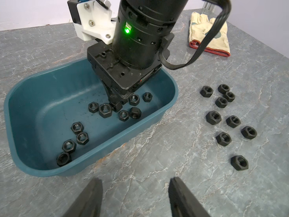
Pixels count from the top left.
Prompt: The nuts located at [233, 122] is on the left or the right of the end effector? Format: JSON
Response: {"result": "right"}

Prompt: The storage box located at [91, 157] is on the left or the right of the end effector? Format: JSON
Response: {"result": "left"}

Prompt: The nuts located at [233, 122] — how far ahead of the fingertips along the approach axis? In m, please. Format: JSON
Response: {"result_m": 0.161}

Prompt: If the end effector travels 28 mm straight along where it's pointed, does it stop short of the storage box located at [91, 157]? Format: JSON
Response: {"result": true}

